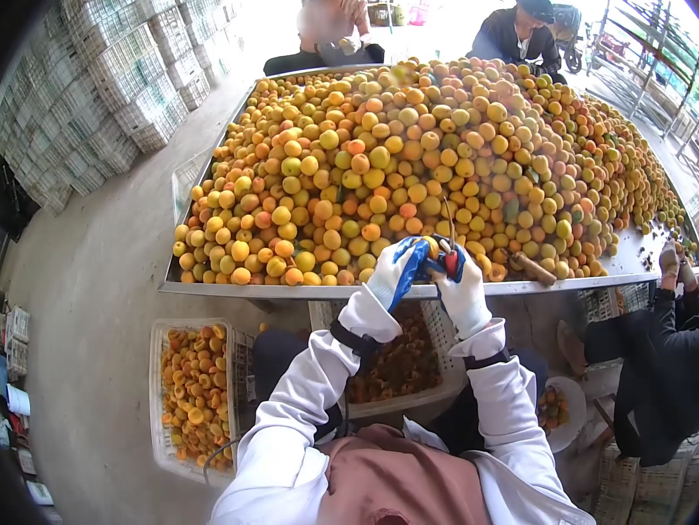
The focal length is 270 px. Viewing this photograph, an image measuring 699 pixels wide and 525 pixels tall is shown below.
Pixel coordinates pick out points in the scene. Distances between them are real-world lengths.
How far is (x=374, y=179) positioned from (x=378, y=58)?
0.982 meters

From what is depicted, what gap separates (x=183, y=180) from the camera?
3.481ft

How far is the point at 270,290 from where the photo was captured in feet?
1.773

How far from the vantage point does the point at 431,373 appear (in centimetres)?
77.9

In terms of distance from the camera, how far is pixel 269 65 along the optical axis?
1.107 metres

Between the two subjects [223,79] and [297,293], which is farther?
[223,79]

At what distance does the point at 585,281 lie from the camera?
1.471ft

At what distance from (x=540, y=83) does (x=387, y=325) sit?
879mm

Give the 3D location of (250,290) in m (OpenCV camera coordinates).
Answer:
(-0.212, 0.058, 0.541)

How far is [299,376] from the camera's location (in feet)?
1.204

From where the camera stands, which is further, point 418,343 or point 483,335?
point 418,343

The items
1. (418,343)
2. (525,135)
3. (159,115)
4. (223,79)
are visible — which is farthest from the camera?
(223,79)

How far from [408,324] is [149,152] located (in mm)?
2234

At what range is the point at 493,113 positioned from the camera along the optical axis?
1.586 feet

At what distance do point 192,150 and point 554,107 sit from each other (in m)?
1.939

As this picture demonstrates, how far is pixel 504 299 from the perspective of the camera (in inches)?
35.34

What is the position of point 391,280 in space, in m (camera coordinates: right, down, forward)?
(0.057, 0.025, 0.361)

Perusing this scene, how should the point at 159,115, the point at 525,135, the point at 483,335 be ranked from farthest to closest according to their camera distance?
the point at 159,115 → the point at 525,135 → the point at 483,335

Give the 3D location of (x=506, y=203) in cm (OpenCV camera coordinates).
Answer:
(36.6, -13.8, 53.9)

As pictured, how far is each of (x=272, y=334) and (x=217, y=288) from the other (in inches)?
19.35

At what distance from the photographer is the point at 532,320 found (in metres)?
0.843

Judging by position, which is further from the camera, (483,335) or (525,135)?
(525,135)

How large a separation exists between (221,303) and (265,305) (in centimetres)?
21.1
